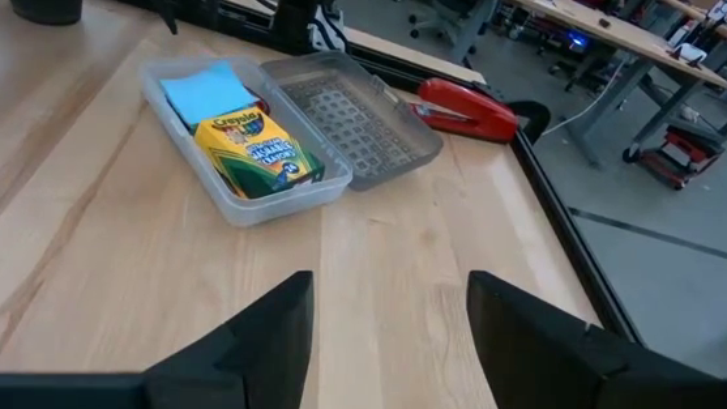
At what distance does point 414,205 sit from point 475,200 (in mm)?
95

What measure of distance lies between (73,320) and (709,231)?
3545mm

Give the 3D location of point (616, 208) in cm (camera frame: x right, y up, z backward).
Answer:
(152.6, -2.5, -258.6)

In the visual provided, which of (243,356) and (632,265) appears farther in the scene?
(632,265)

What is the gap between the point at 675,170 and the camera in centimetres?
316.1

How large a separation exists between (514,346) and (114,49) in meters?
0.538

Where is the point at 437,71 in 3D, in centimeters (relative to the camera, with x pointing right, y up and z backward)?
(12.5, 22.5, -72.4)

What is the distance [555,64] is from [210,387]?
4784mm

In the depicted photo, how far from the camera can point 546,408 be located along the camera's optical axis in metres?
0.072

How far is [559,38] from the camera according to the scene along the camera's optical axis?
4311 millimetres

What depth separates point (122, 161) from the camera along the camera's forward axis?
0.357 metres

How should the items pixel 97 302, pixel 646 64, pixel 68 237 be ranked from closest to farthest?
pixel 97 302, pixel 68 237, pixel 646 64

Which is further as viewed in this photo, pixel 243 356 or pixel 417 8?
pixel 417 8

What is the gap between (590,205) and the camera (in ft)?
8.197

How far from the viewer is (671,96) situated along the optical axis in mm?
3068

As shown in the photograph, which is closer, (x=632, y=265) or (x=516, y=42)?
(x=632, y=265)

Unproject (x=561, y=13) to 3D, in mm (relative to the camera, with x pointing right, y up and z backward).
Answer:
(1047, 1007, -2275)

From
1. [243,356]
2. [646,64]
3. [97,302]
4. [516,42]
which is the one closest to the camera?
[243,356]

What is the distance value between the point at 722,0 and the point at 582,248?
3.282 meters

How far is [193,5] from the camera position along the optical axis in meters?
0.562

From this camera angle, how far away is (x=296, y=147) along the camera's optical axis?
400 mm

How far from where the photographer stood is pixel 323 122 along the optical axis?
1.617 feet

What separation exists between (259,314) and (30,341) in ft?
0.797
